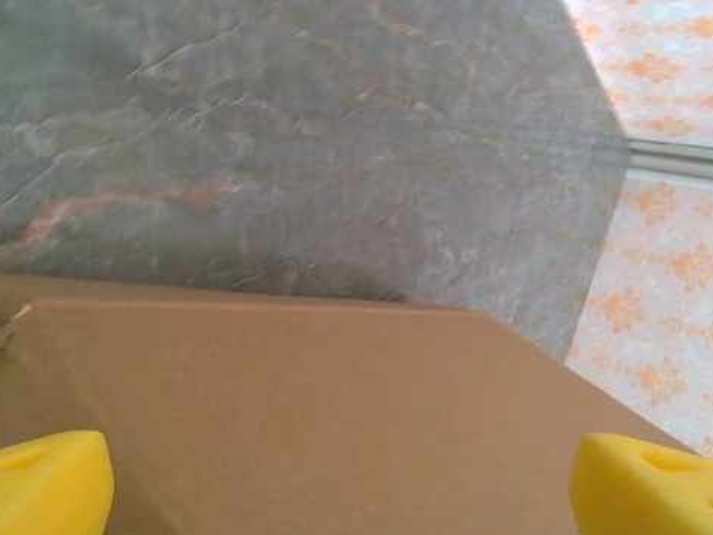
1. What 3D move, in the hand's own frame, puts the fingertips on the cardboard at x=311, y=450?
left: 0.3 in, down: 1.3 in, forward: 1.3 in
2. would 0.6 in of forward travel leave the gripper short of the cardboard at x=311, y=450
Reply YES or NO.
YES
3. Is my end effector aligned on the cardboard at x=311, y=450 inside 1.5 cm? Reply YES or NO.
NO
